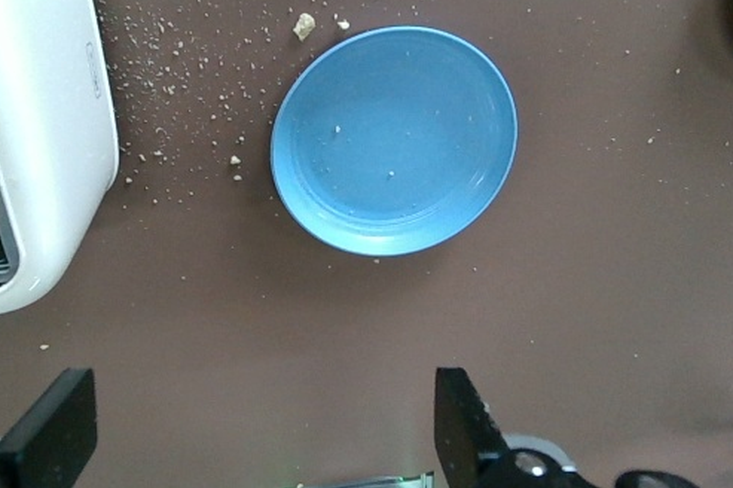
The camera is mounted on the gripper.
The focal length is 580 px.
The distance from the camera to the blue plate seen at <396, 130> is 46.9cm.
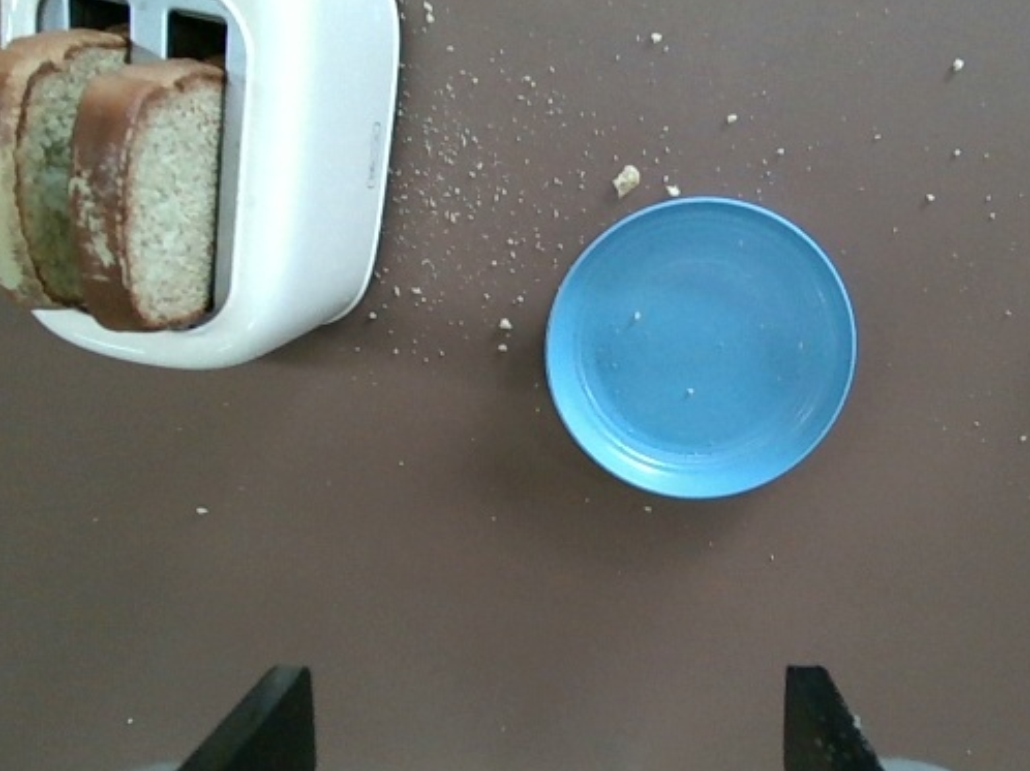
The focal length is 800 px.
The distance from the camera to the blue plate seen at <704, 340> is 52.6cm.
